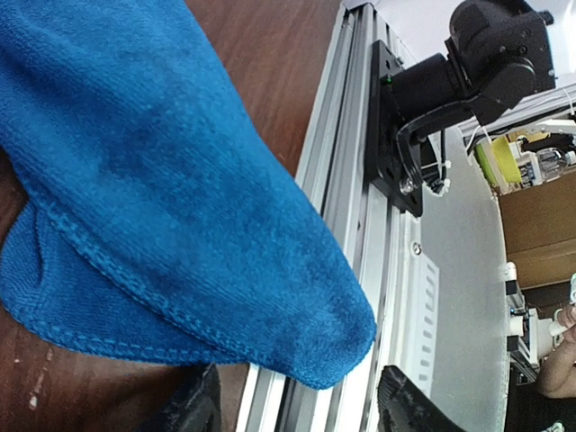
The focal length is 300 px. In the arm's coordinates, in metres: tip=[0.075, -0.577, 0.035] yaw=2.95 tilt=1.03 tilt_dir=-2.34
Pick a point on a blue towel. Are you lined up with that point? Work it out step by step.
Blue towel: pixel (165, 243)
Spot straight below the gripper: (258, 375)
Gap right in the picture ≈ -0.048 m
Gap up in the picture ≈ 0.041 m
Picture right, in the arm's axes = (cos(yaw), sin(yaw)) = (cos(2.95), sin(2.95)) = (-0.982, 0.190)
Picture up, in the arm's axes = (-sin(yaw), cos(yaw)) = (-0.190, -0.982)
Move = gap right × picture right + gap up × picture up = -0.048 × (-0.982, 0.190) + 0.041 × (-0.190, -0.982) = (0.039, -0.049) m
Goal = tip + move = (0.075, -0.577) + (0.039, -0.049) = (0.114, -0.626) m
Distance to move = √(0.039² + (-0.049)²) = 0.063 m
Lined up (within 0.02 m)? 0.063 ≥ 0.02, so no
